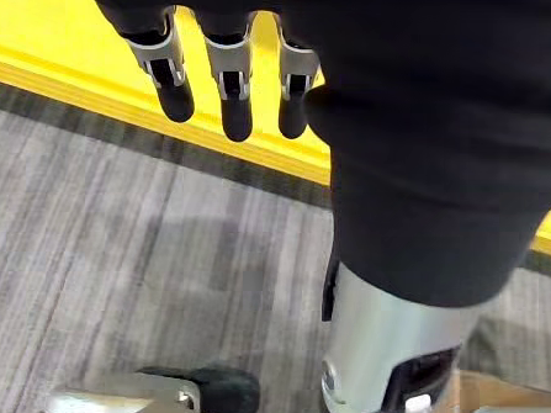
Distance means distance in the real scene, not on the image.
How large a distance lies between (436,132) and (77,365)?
59.4 centimetres

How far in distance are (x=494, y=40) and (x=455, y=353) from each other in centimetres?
6.0

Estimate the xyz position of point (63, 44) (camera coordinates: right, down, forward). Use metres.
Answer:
(-0.229, -0.175, 0.412)

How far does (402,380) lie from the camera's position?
80mm

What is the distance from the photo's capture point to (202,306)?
22.67 inches

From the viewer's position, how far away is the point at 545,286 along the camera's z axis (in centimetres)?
73.2

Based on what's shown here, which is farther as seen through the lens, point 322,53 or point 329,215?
point 329,215

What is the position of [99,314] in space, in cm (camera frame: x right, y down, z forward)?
(-24.3, 14.8, 54.4)

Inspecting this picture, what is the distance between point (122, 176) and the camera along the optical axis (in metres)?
0.60

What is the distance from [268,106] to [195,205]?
9.00 inches

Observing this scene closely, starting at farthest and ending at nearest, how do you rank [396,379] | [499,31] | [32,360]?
[32,360]
[396,379]
[499,31]

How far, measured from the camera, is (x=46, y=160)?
58.6 cm

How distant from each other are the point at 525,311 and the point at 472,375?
32.3 centimetres

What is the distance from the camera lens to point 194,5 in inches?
2.58

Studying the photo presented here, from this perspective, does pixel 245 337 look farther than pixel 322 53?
Yes

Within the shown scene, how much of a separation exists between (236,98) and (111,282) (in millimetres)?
468

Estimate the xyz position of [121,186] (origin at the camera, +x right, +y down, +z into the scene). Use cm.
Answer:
(-24.1, -3.2, 59.8)

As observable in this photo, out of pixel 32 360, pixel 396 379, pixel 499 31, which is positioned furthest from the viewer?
pixel 32 360

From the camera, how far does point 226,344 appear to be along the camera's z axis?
1.866 feet

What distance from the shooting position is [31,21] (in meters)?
0.41

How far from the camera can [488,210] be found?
0.157ft

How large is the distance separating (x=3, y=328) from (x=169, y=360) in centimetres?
21.0

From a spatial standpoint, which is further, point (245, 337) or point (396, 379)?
point (245, 337)
